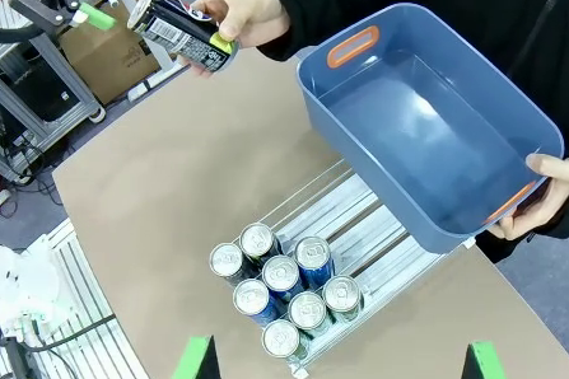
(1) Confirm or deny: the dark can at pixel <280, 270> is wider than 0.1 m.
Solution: Nope.
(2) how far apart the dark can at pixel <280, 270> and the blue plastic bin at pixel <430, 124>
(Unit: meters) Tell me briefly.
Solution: 0.285 m or so.
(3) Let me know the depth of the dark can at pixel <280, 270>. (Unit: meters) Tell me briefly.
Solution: 0.638 m from the camera.
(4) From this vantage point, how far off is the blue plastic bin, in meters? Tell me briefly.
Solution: The camera is 0.567 m from the blue plastic bin.
